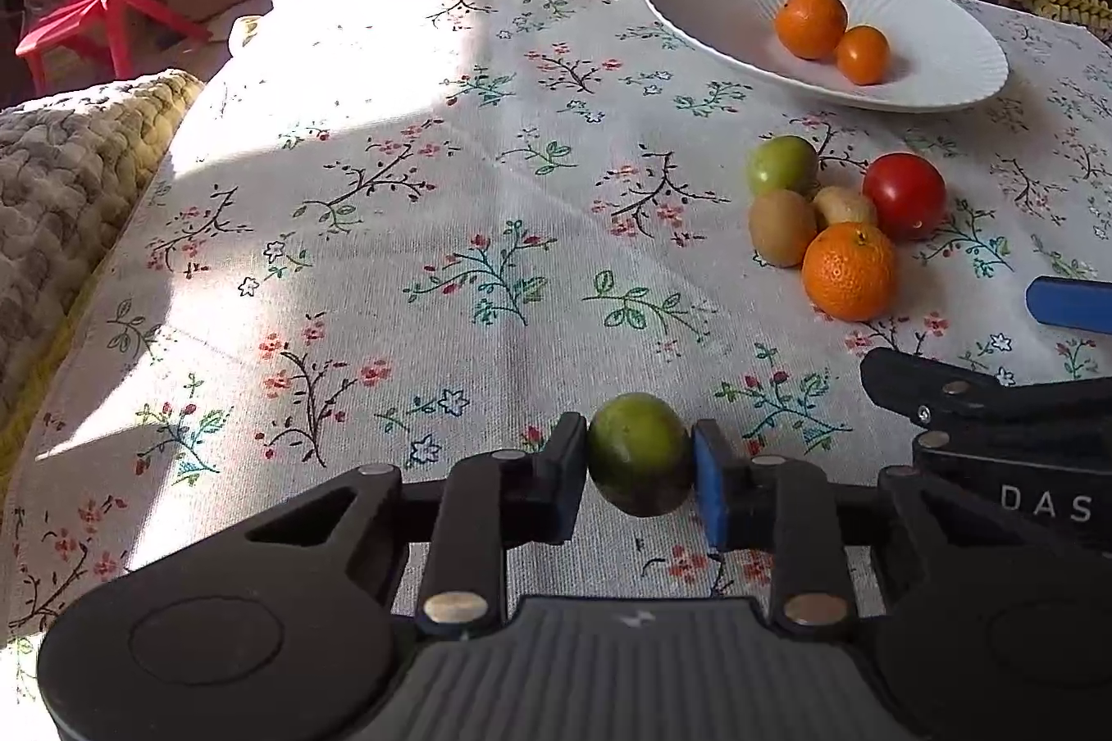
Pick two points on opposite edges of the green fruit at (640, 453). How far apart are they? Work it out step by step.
Actual span: about 3.0 cm
Edge pixels: (640, 393), (640, 516)
Apparent span = 516 - 393 = 123 px
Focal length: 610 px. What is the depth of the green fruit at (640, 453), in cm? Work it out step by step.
Depth = focal length * actual span / apparent span = 610 * 3.0 / 123 = 14.9 cm
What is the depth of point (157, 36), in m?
1.08
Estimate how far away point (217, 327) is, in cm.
18.7
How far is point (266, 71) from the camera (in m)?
0.29
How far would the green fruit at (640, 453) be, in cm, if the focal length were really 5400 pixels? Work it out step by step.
Depth = focal length * actual span / apparent span = 5400 * 3.0 / 123 = 131.7 cm
